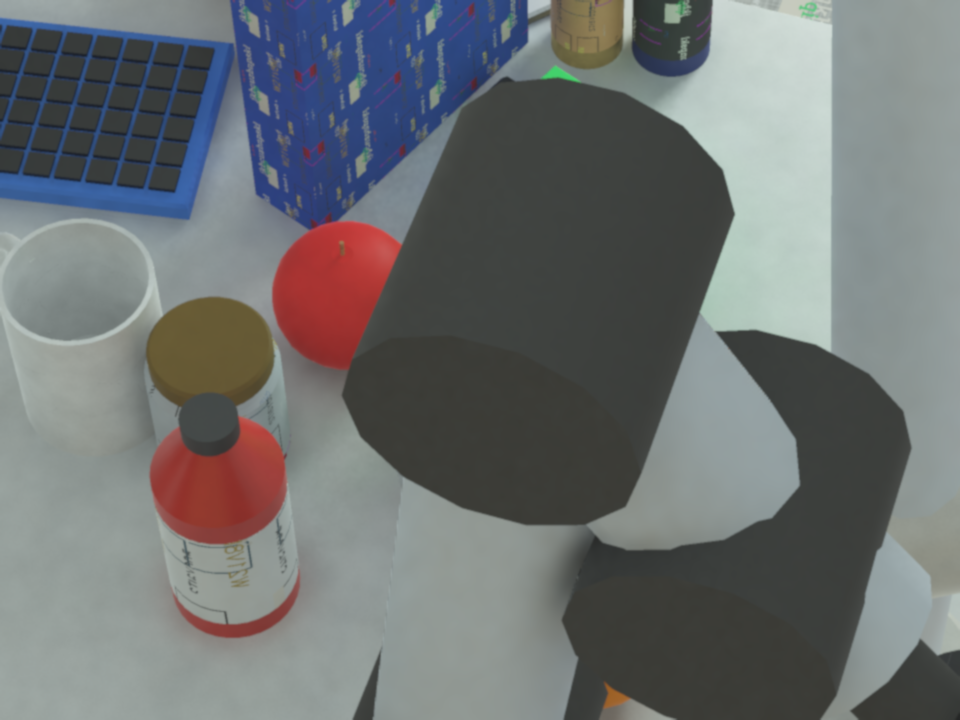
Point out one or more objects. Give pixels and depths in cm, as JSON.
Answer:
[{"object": "bottle", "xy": [225, 520], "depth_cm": 153.3}]

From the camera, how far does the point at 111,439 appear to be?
168.2cm

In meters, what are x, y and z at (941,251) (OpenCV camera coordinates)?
(0.198, -0.046, 1.300)

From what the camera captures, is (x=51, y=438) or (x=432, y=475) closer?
(x=432, y=475)

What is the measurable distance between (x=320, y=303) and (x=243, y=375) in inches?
3.22

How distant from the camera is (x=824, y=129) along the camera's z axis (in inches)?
71.57

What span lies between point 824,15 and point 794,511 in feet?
6.08

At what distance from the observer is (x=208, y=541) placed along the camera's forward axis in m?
1.54

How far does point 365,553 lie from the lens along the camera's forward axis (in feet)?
5.42

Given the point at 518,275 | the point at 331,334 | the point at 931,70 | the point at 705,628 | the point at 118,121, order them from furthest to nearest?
the point at 118,121 → the point at 331,334 → the point at 931,70 → the point at 705,628 → the point at 518,275

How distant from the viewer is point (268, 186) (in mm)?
1779

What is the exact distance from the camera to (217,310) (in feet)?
5.35

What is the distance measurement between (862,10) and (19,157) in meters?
0.71

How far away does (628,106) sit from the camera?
1071 millimetres

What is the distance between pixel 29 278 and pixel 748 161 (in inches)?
17.13

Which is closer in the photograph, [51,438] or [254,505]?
[254,505]

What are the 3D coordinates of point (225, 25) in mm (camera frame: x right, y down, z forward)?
(-157, -207, 1876)

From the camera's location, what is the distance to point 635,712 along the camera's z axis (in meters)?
1.59
